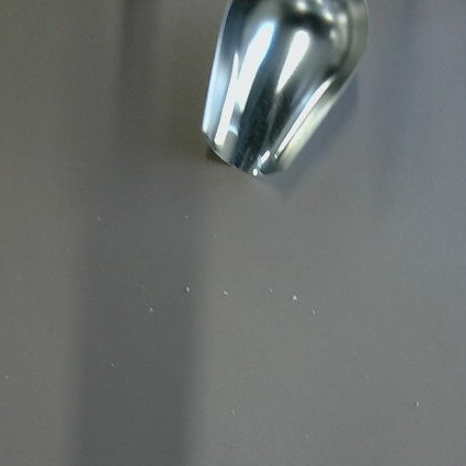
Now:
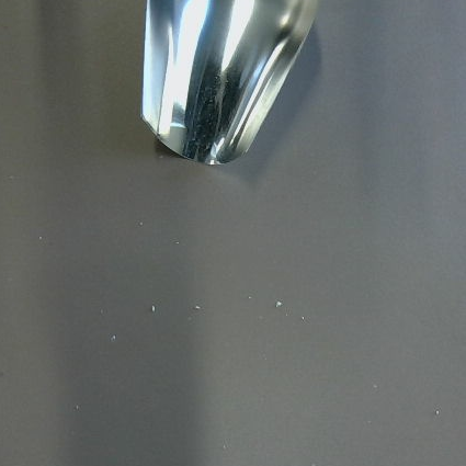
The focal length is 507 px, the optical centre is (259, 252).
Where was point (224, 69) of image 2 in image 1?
[276, 95]
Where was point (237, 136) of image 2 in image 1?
[280, 153]
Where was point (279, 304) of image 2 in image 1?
[294, 298]
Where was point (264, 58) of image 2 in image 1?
[312, 90]
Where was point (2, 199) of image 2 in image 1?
[70, 179]
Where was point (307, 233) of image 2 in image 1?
[327, 241]
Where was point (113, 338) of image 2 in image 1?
[150, 310]
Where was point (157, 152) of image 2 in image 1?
[207, 159]
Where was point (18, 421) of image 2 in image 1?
[60, 370]
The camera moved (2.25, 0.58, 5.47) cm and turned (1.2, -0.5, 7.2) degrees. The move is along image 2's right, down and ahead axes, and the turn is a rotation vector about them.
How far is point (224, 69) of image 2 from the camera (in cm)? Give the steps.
Match in image 1: (276, 95)
Lens distortion: small
With the camera's turn undone = (276, 95) rotated by (-1.2, 0.5, -7.2) degrees = (261, 105)
Parallax in x = 261 - 224 = 37 px
Pixels from centre = 261 - 259 = 2 px
Depth = (focal length * move right - pixels from centre * move ahead) / parallax = (507 * 2.25 - 2 * 5.47) / 37 = (1140.75 - 10.94) / 37 = 1129.81 / 37 = 30.5 cm
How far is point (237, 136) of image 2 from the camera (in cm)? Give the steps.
Match in image 1: (280, 153)
Lens distortion: small
With the camera's turn undone = (280, 153) rotated by (-1.2, 0.5, -7.2) degrees = (272, 162)
Parallax in x = 272 - 237 = 35 px
Pixels from centre = 272 - 259 = 13 px
Depth = (focal length * move right - pixels from centre * move ahead) / parallax = (507 * 2.25 - 13 * 5.47) / 35 = (1140.75 - 71.11) / 35 = 1069.64 / 35 = 30.6 cm
